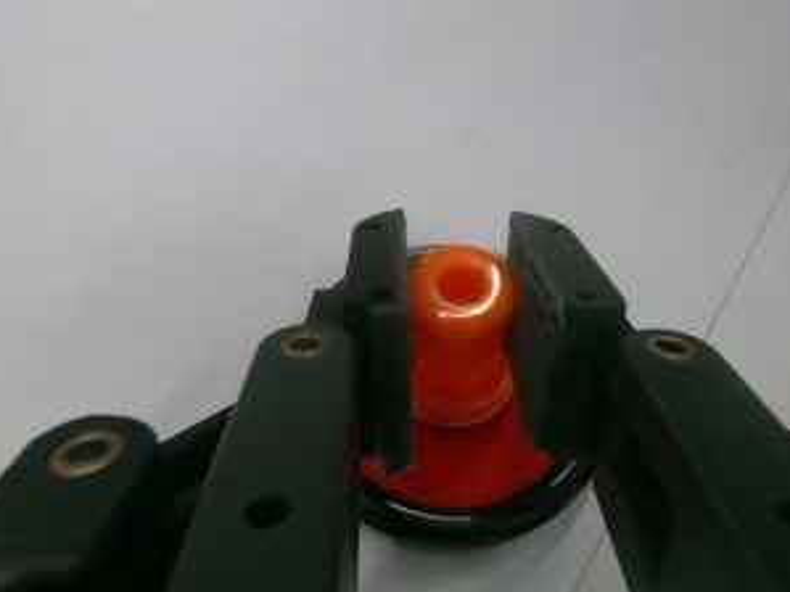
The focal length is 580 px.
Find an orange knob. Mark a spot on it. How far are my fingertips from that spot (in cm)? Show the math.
Where the fingertips would meet: pixel (442, 292), depth ≈ 10.8 cm
Orange knob: pixel (461, 284), depth ≈ 10.1 cm
Forward = object depth − fingertip depth = 10.1 − 10.8 = -0.7 cm
Right of the fingertips ≈ 0.3 cm
Down from the fingertips ≈ -0.1 cm
Straight-line distance = √(forward² + right² + down²) = √((-0.7)² + 0.3² + (-0.1)²) = 0.8 cm
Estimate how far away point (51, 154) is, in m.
0.165
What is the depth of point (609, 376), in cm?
7.8
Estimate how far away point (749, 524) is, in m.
0.049
